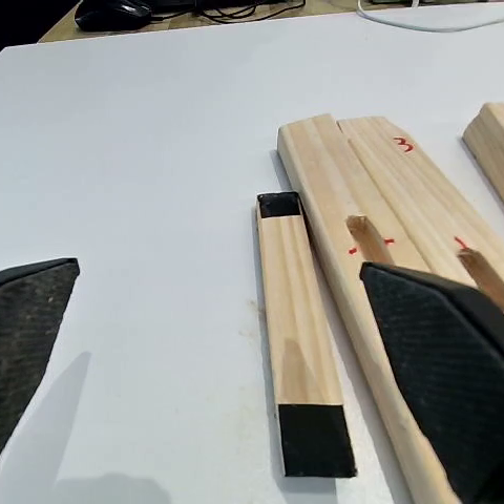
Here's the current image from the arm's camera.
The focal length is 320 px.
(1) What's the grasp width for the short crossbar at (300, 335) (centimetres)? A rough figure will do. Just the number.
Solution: 3
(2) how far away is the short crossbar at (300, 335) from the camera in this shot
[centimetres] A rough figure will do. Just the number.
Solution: 14
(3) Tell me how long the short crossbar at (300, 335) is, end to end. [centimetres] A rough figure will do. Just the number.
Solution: 14
